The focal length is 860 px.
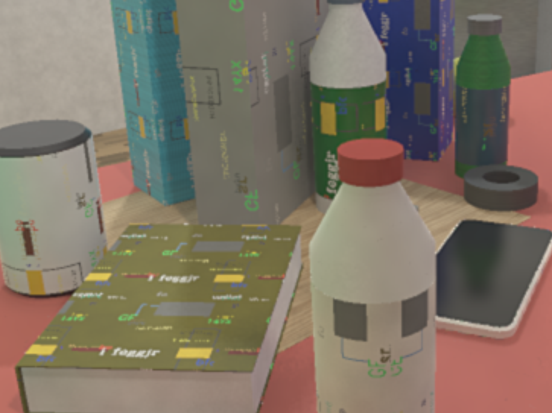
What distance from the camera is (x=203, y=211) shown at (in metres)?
0.689

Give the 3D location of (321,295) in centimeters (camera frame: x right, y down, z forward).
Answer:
(2.1, 4.1, 39.8)

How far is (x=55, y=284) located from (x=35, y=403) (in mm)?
135

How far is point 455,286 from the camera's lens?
57.0 cm

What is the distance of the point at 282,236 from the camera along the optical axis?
1.991 ft

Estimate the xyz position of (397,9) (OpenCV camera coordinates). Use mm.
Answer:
(113, -183, 784)

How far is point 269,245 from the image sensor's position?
59.4cm

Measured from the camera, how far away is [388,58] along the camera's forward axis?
2.641ft

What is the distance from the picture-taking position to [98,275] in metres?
0.568

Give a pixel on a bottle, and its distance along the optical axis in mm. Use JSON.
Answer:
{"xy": [482, 97], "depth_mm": 740}

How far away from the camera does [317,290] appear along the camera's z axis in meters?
0.401

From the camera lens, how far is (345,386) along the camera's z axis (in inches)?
15.95
